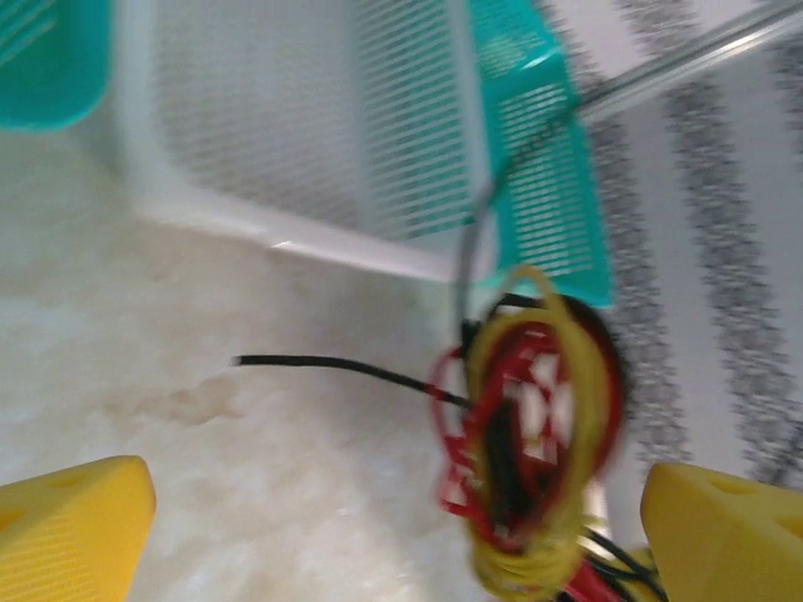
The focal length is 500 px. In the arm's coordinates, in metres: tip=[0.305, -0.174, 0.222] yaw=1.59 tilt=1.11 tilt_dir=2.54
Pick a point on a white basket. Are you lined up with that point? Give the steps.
White basket: at (315, 126)
Where the gripper would land if lowered straight down: (42, 483)
Error right in the image ≈ 0.124 m
Error up in the image ≈ 0.271 m
Image right, in the arm's axes = (cos(yaw), sin(yaw)) = (cos(1.59), sin(1.59)) = (-0.019, 1.000)
Image up, in the arm's axes = (-sin(yaw), cos(yaw)) = (-1.000, -0.019)
Move = error right × image right + error up × image up = 0.124 × (-0.019, 1.000) + 0.271 × (-1.000, -0.019) = (-0.273, 0.119) m
Target = tip + move = (0.305, -0.174) + (-0.273, 0.119) = (0.032, -0.055) m
Distance to move = √((-0.273)² + 0.119²) = 0.298 m
Lined up (within 0.02 m)? 0.298 ≥ 0.02, so no
